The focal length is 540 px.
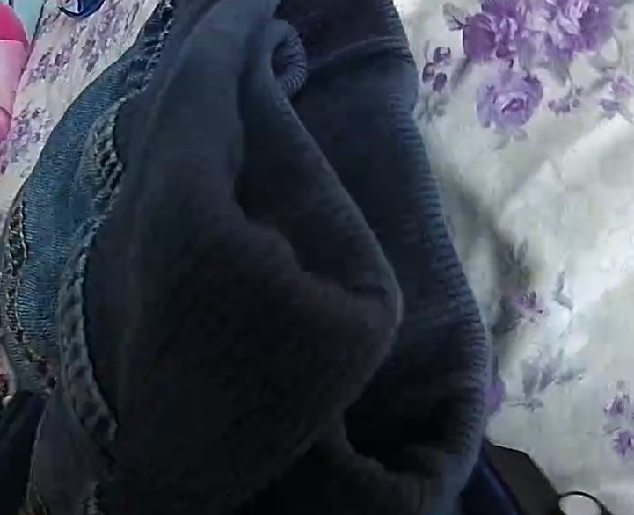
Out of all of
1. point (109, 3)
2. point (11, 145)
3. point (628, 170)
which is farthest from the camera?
point (11, 145)

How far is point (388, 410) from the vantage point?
0.080 metres

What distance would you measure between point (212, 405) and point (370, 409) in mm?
28

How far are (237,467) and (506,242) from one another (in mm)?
72

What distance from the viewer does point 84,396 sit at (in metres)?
0.074

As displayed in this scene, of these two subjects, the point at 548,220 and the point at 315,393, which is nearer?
the point at 315,393

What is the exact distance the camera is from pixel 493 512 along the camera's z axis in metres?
0.081

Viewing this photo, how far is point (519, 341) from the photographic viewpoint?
0.100 meters

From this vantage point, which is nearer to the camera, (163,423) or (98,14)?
(163,423)

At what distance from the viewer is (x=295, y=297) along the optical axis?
0.195 feet

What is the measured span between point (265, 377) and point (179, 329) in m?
0.011

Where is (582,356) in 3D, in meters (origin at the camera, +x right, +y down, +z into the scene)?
(0.049, 0.018, 0.091)

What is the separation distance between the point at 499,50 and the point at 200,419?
0.108 meters

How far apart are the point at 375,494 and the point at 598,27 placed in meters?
0.105

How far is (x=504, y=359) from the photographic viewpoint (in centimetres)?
10.1

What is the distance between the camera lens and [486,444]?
0.092 metres

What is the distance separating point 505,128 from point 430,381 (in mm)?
63

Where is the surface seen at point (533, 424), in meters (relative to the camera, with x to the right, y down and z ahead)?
(0.041, 0.031, 0.093)

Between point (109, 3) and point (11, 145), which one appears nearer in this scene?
point (109, 3)

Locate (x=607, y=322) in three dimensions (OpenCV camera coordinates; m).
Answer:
(0.054, 0.012, 0.089)

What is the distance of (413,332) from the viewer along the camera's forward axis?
82mm

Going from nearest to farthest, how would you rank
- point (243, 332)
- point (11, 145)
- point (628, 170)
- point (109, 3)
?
point (243, 332)
point (628, 170)
point (109, 3)
point (11, 145)

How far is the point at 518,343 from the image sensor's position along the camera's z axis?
0.330 feet
